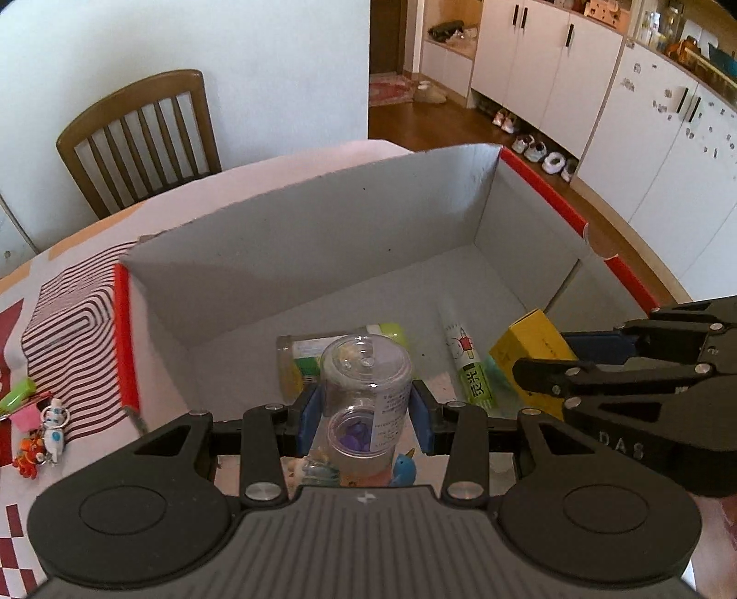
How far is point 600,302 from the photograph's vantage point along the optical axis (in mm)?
191

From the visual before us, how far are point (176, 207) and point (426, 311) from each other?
0.302m

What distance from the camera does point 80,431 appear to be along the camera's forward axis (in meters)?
0.200

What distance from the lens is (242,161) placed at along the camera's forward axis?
1.020m

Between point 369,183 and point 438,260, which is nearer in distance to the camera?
point 369,183

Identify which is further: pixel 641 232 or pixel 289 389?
pixel 641 232

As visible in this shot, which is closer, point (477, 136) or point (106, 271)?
point (106, 271)

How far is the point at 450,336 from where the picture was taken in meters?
0.246

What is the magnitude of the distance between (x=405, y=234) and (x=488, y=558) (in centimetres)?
24.5

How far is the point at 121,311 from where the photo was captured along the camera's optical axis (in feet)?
0.480

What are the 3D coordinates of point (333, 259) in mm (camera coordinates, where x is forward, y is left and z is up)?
(252, 23, 35)

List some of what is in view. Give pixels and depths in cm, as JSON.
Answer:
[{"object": "cardboard box", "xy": [322, 239], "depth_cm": 23.3}]

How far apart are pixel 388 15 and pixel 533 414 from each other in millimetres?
3031

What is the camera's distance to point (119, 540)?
3.7 centimetres

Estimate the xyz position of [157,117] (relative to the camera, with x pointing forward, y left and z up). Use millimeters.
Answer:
(744, 594, 543)

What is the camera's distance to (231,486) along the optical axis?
0.616 feet

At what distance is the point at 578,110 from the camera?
134.7 cm

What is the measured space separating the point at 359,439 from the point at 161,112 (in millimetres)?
1036
